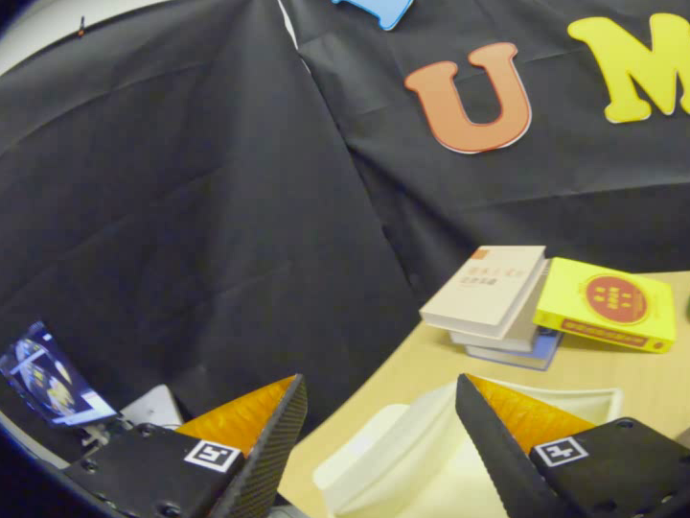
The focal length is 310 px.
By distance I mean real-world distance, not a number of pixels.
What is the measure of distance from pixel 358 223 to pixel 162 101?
0.80 meters

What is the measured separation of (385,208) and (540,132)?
0.58 m

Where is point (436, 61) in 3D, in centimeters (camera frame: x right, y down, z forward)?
(23.6, -63.6, 67.0)

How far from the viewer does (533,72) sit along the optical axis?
505 millimetres

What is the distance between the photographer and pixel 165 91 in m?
0.67

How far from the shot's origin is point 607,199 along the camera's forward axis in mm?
532

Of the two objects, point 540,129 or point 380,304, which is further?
point 380,304

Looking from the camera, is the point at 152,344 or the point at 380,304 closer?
the point at 152,344

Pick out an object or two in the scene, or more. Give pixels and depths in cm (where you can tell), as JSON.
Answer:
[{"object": "yellow book", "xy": [610, 304], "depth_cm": 36.4}, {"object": "cream-white storage box", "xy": [400, 477]}, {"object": "wooden table", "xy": [687, 371]}, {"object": "tablet screen", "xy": [49, 377]}]

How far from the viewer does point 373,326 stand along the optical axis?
1.06 metres

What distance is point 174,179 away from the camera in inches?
29.60

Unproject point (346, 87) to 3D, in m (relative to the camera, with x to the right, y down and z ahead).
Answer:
(-0.016, -0.650, 0.884)

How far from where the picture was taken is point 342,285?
1.00 metres

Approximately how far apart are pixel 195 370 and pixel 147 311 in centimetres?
24.8

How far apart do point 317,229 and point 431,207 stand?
361mm

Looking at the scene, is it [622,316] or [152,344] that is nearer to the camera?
[622,316]

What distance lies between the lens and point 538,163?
0.63 metres

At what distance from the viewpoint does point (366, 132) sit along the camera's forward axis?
93.4 centimetres
